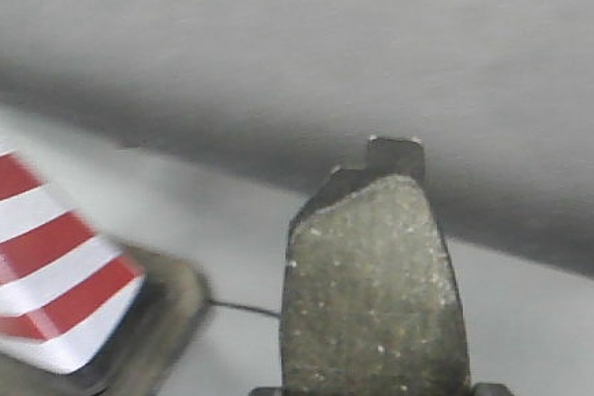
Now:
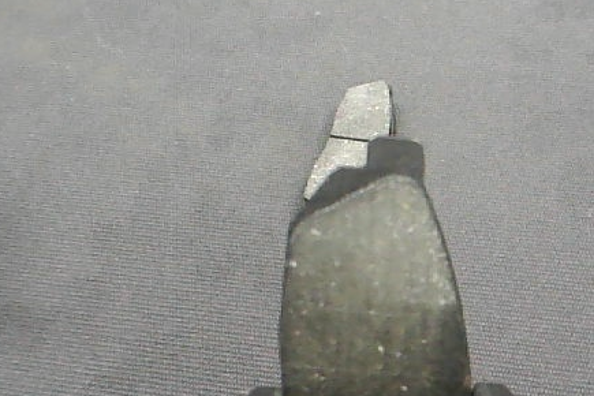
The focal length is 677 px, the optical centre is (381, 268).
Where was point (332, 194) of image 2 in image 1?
moved
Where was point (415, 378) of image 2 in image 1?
moved
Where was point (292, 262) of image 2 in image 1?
moved
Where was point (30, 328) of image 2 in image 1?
[426, 33]
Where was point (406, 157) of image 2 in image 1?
moved
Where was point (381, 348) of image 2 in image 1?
moved
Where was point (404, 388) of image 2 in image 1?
moved
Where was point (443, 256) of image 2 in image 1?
moved
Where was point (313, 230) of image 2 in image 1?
moved
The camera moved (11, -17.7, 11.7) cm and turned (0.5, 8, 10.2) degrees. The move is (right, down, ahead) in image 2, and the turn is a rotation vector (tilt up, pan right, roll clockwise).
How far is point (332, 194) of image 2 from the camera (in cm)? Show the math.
Match in image 1: it moved, so can't triangulate
Estimated depth: about 12.1 cm
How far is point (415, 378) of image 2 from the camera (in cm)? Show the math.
Match in image 1: it moved, so can't triangulate
Estimated depth: about 12.1 cm
